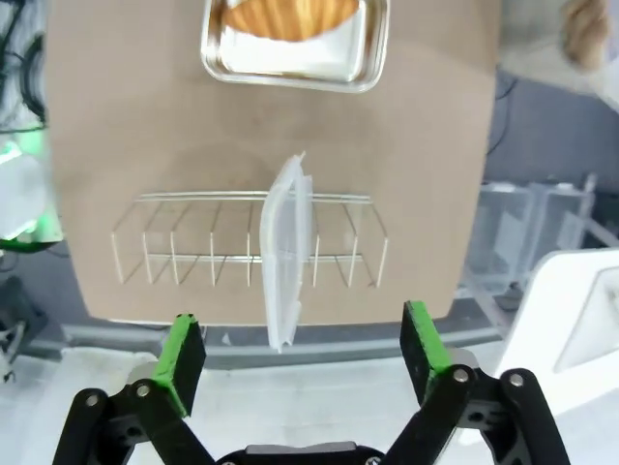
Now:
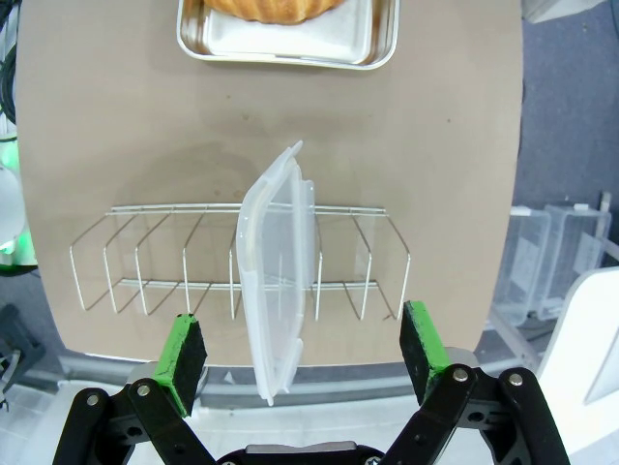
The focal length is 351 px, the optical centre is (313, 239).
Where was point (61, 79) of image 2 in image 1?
[89, 83]
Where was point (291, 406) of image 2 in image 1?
[286, 366]
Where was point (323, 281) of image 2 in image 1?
[319, 255]
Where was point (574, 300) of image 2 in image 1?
[537, 280]
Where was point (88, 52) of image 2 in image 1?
[114, 60]
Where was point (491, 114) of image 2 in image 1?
[463, 120]
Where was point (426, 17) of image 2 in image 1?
[411, 37]
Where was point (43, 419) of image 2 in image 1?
[48, 387]
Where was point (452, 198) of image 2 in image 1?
[426, 189]
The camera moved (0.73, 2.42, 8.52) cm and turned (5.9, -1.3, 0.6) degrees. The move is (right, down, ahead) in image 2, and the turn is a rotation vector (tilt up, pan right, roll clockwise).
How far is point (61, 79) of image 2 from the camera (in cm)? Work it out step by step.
In image 1: (89, 83)
Lens distortion: too large to triangulate
Estimated depth ≈ 30.4 cm
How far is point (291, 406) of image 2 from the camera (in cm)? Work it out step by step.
In image 1: (286, 366)
Lens distortion: too large to triangulate
Estimated depth ≈ 162.2 cm
